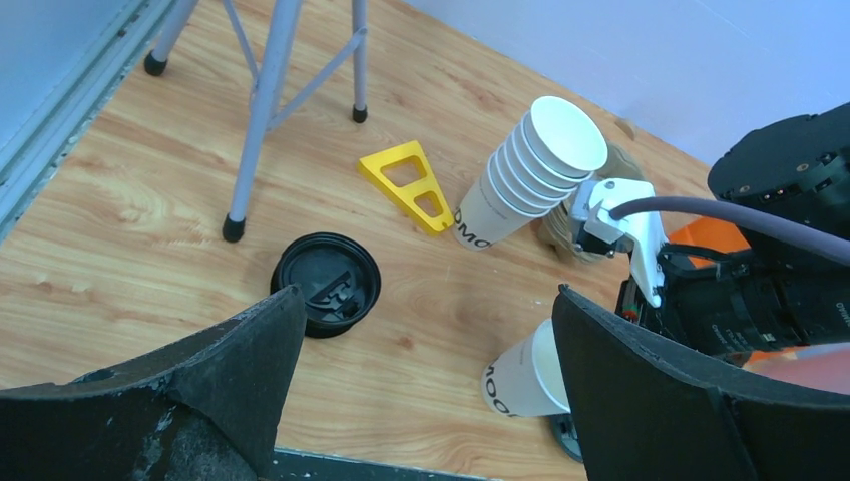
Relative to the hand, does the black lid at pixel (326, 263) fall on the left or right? Left
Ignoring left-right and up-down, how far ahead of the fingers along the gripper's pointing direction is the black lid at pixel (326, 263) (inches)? 6.3 in
